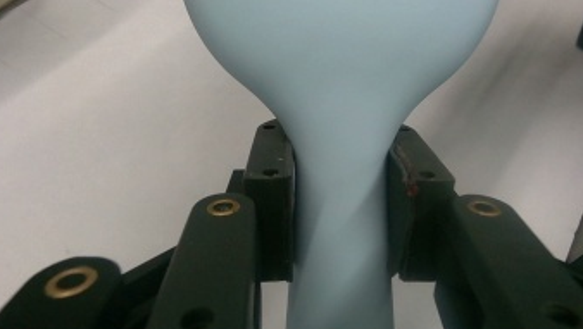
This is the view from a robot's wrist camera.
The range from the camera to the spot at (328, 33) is 7.2 cm.
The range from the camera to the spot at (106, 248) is 16.1 cm.
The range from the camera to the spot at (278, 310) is 15.0 cm.
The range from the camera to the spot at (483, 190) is 17.7 cm.
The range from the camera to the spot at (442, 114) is 19.9 cm.
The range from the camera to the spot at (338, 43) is 7.3 cm.
